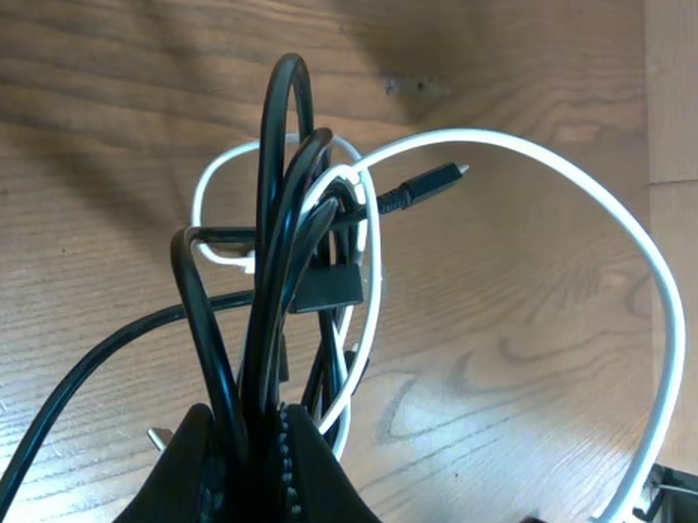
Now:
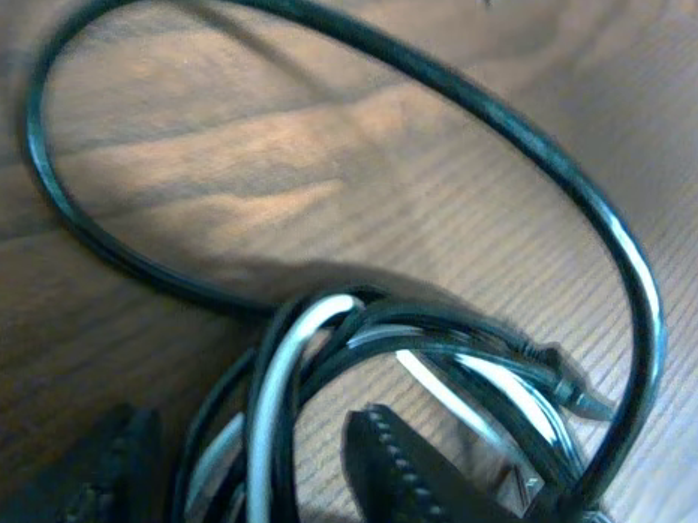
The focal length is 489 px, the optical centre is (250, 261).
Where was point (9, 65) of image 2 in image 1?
[178, 51]
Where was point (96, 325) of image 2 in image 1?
[178, 156]
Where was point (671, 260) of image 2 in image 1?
[444, 256]
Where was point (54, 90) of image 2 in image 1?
[190, 66]
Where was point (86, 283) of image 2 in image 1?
[179, 140]
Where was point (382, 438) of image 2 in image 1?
on the gripper
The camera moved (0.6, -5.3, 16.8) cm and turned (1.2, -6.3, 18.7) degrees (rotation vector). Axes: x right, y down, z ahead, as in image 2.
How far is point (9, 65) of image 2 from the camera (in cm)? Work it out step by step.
Match in image 1: (178, 51)
Lens distortion: small
With the camera's turn undone = (178, 51) rotated by (-1.2, 6.3, -18.7) degrees = (172, 91)
Disparity in x = 172 - 9 = 163 px
Pixels from centre = 172 - 250 = -78 px
Depth = (focal length * move right - pixels from centre * move ahead) / disparity = (489 * 0.6 - (-78) * 16.8) / 163 = (293.4 - (-1310.4)) / 163 = 1603.8 / 163 = 9.8 cm
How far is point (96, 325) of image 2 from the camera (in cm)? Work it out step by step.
Match in image 1: (178, 156)
Lens distortion: small
With the camera's turn undone = (178, 156) rotated by (-1.2, 6.3, -18.7) degrees = (204, 187)
Disparity in y = 187 - 325 = -138 px
Pixels from centre = 187 - 261 = -74 px
Depth = (focal length * move down - pixels from centre * move ahead) / disparity = (489 * (-5.3) - (-74) * 16.8) / (-138) = (-2591.7 - (-1243.2)) / (-138) = -1348.5 / (-138) = 9.8 cm
